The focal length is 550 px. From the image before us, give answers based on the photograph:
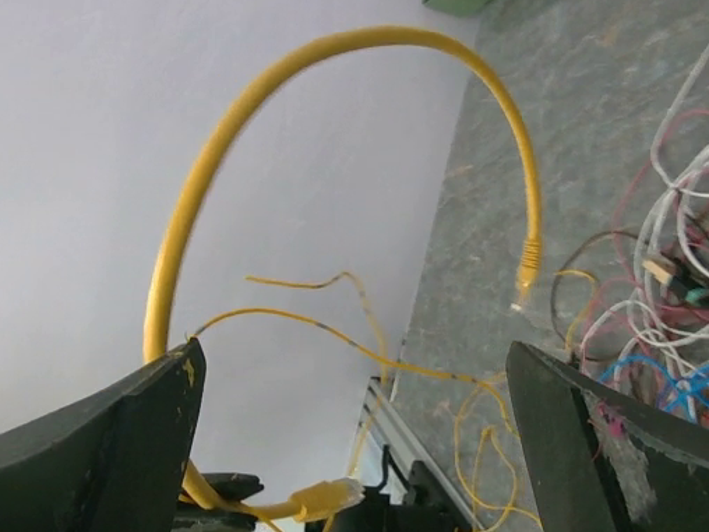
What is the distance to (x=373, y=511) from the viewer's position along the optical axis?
47.5cm

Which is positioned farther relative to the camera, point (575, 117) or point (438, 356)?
point (438, 356)

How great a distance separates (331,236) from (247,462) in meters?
0.359

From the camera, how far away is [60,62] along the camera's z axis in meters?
0.649

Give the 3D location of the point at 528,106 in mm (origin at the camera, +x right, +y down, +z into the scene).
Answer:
(174, -159, 545)

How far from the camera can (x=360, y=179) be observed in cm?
76.7

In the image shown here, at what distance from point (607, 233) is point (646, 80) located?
11.5cm

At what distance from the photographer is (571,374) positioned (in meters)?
0.113

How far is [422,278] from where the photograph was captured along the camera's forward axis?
71.8 cm

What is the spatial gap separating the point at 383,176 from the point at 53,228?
0.432 m

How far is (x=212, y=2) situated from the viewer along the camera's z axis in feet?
2.223

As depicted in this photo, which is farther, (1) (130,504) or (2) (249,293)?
(2) (249,293)

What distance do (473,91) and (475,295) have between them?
263 millimetres

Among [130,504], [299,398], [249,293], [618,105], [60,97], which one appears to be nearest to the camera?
[130,504]

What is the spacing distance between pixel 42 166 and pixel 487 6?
57.9 centimetres

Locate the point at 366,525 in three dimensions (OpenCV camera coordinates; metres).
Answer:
(0.010, 0.226, 0.467)

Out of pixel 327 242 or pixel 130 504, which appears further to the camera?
pixel 327 242

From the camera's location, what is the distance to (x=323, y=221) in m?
0.765

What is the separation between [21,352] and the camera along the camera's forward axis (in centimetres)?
69.8

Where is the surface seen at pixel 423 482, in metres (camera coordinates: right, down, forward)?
(0.076, 0.237, 0.588)

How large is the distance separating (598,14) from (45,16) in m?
0.596

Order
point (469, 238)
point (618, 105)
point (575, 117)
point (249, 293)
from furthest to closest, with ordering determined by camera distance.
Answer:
point (249, 293)
point (469, 238)
point (575, 117)
point (618, 105)

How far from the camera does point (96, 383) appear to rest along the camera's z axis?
2.390 feet
